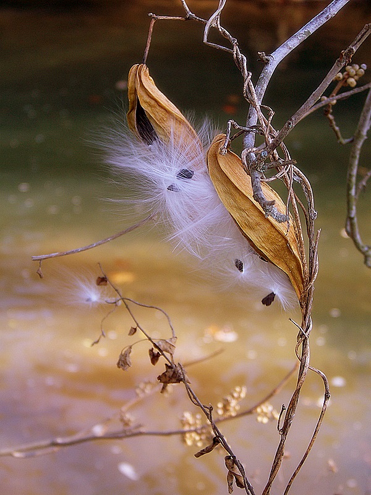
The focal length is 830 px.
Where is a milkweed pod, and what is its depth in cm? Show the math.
Position in the image: (254, 213)
Opposite edges: (211, 145), (303, 285)
Size in pixels = √((303 - 211)² + (285 - 145)²) = 168 px
Actual size ≈ 8.5 cm
Depth = focal length · actual size / size in pixels = 830 · 8.5 / 168 = 42.0 cm
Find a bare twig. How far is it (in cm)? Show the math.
Position in the image: (93, 244)
Opposite edges: (33, 260), (153, 217)
Size in pixels = √((153 - 33)² + (260 - 217)²) = 127 px
Actual size ≈ 7.4 cm
Depth = focal length · actual size / size in pixels = 830 · 7.4 / 127 = 48.4 cm
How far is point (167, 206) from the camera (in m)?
0.489
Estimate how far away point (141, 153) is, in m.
0.501
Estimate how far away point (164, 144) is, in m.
0.474
